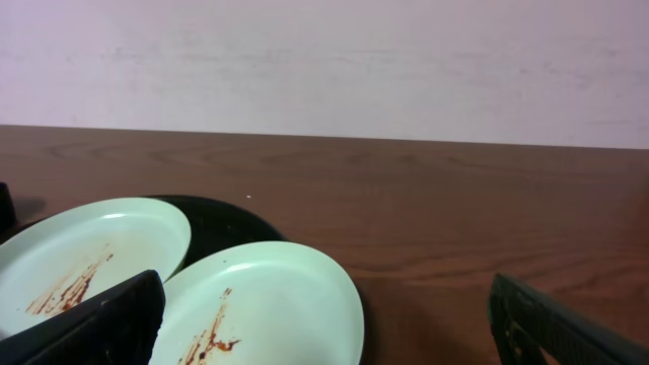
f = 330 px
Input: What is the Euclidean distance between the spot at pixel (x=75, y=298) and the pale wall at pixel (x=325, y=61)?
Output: 18.1 inches
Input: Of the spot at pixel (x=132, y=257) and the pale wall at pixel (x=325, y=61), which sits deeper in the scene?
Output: the pale wall at pixel (x=325, y=61)
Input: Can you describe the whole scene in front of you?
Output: I see a brown wooden surface with a pale wall behind it. On the left are white plates with reddish-brown streaks on them, and something black and rounded is partly hidden behind them. My dark gripper fingers show at the lower edges of the view.
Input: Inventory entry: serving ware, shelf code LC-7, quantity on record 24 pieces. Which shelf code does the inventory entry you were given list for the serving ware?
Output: The shelf code is LC-7.
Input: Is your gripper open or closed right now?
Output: It is open.
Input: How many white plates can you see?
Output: There are two white plates.
